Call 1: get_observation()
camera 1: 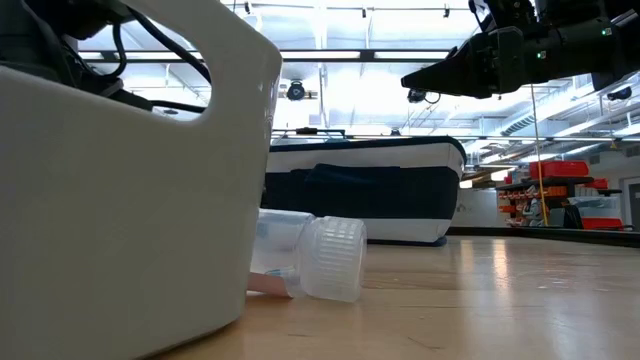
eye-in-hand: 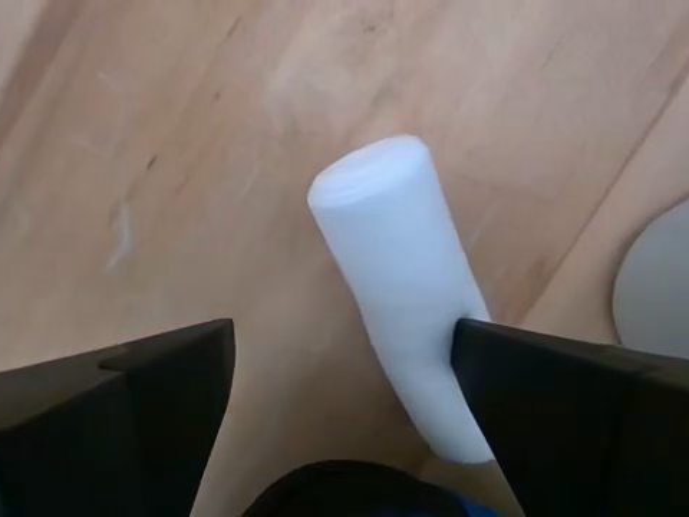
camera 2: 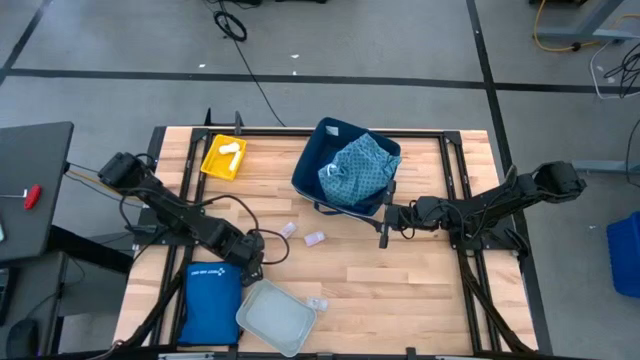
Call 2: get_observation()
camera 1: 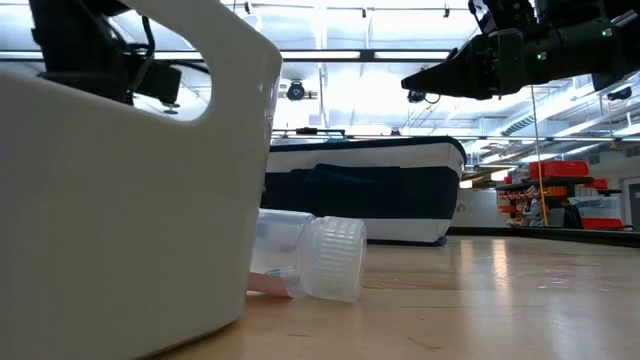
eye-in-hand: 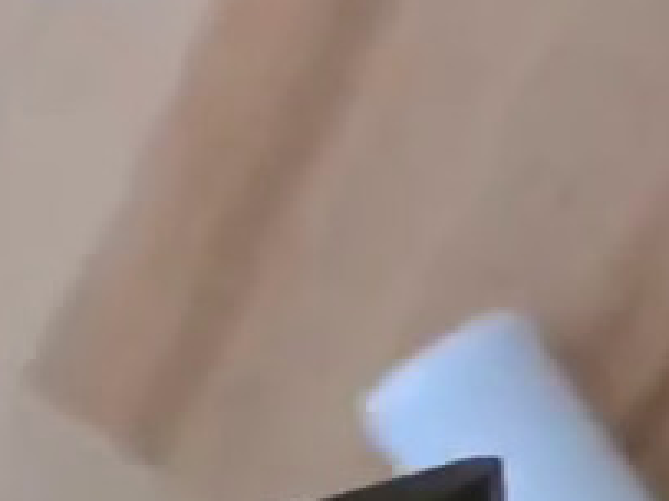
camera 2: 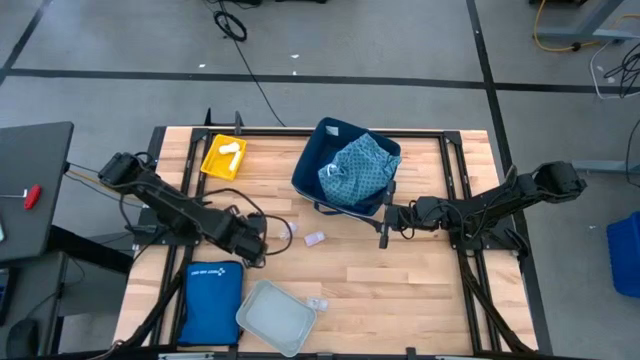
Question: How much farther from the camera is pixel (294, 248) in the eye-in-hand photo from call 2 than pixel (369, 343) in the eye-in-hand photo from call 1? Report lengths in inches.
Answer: 2.3 in

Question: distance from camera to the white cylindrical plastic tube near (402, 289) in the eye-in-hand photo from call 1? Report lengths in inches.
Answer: 4.0 in

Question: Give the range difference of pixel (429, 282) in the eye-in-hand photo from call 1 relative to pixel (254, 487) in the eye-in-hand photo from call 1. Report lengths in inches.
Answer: -0.9 in

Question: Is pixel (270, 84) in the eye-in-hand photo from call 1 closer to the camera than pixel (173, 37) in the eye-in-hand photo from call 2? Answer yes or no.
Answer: yes

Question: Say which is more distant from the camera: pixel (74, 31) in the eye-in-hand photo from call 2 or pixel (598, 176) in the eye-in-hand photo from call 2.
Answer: pixel (74, 31) in the eye-in-hand photo from call 2

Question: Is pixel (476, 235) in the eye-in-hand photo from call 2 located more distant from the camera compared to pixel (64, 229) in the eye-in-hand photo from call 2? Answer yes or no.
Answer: no

